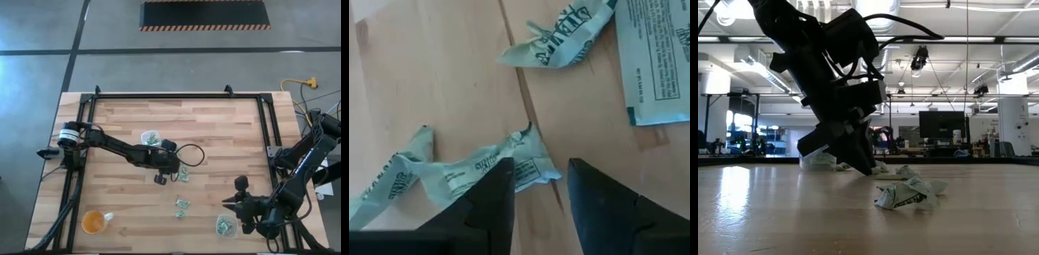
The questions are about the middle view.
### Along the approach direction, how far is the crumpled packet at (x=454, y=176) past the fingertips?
About 0.7cm.

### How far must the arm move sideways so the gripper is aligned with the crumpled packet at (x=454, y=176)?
Probably 3.5cm left.

